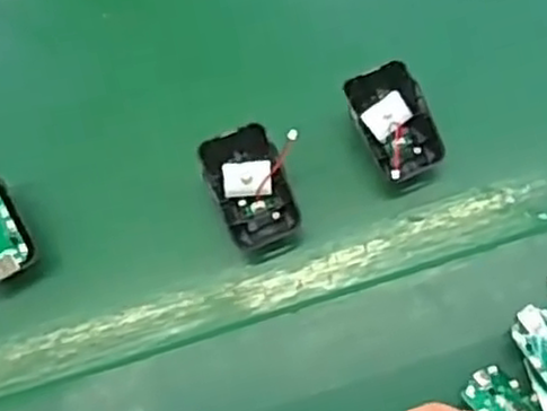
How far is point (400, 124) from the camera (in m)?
0.464
